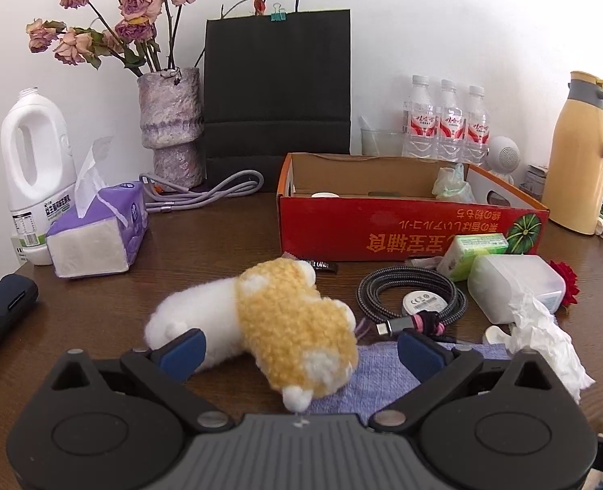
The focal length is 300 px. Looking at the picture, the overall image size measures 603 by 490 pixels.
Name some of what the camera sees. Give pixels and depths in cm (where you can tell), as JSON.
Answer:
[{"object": "tissue pack", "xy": [97, 232], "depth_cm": 26.2}, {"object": "coiled cable", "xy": [369, 295]}, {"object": "yellow thermos", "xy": [579, 155]}, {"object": "white jug", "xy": [32, 155]}, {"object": "red cardboard box", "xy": [404, 224], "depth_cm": 28.9}, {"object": "dark case", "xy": [3, 309]}]

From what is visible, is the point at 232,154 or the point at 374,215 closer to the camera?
the point at 374,215

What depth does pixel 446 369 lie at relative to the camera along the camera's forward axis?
0.077 meters

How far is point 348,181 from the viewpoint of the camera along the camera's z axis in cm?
49.9

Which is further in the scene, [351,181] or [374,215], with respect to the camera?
[351,181]

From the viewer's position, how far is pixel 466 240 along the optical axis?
9.69 inches

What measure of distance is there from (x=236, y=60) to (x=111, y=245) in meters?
0.364

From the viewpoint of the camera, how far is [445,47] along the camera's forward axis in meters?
0.474

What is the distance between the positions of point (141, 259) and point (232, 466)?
1.075 feet

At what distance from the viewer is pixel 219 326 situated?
167 millimetres

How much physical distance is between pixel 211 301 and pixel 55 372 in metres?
0.115

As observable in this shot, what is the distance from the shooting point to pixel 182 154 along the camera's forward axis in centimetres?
52.7

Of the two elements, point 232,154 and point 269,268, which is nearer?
point 269,268

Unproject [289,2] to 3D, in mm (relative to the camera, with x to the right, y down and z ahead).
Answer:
(-24, -479, 453)

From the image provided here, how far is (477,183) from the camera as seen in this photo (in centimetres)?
45.3

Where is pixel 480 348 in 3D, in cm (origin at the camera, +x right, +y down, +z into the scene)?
(12.7, 7.3, 17.9)

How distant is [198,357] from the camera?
12.3cm

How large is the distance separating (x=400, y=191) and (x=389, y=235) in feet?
0.765
